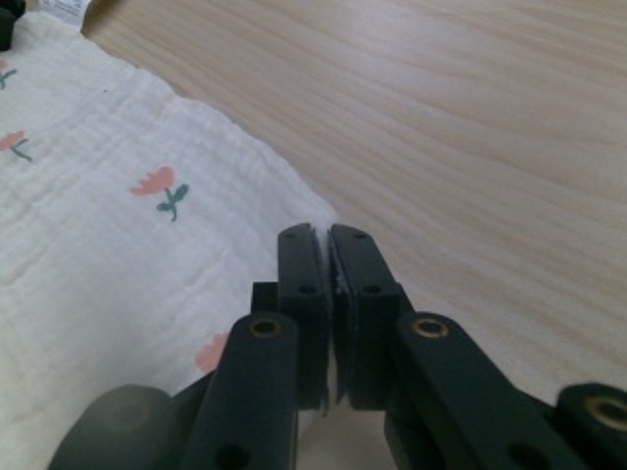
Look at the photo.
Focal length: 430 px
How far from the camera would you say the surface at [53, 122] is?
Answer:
roughly 18.5cm
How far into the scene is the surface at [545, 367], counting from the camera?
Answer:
roughly 11.5cm
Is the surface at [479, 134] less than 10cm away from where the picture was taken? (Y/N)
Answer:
N
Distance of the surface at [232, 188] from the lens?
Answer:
roughly 14.9cm
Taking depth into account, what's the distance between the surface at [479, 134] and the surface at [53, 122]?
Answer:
roughly 18.0cm
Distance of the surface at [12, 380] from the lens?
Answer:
roughly 10.7cm
